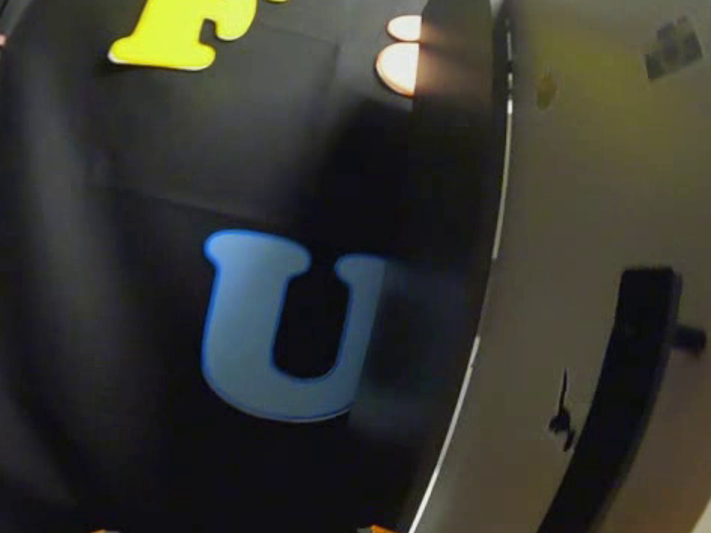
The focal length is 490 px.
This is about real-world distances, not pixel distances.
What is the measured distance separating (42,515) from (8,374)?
296 mm

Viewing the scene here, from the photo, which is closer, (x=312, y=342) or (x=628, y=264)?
(x=628, y=264)

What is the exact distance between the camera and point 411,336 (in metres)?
0.521

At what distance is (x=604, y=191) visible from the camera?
0.847 feet

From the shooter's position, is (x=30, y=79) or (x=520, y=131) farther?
(x=30, y=79)

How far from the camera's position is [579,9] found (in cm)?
28.1

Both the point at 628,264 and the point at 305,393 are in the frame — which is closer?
the point at 628,264

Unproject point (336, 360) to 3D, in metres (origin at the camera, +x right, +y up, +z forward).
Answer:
(-0.026, -0.162, 0.720)

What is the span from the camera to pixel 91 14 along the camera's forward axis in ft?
2.250

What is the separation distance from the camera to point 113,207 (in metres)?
0.668

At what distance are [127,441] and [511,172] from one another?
67.7cm

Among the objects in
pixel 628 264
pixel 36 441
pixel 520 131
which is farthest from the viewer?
pixel 36 441

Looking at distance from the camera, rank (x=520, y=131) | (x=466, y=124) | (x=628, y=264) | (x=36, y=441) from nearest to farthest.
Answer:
(x=628, y=264), (x=520, y=131), (x=466, y=124), (x=36, y=441)

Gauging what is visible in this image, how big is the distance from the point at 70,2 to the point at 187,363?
2.659ft

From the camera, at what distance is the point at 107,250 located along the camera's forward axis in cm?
66.0

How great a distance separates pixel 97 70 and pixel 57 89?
78mm

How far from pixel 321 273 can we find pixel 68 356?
0.422m

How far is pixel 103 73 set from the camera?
68.2cm

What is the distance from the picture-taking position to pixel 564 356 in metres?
0.268

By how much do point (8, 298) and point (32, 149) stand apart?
281mm

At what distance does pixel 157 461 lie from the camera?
0.648 metres

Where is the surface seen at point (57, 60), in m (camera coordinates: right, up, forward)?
(-0.489, 0.436, 0.660)

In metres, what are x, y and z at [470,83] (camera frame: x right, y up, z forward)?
(0.126, 0.210, 0.451)
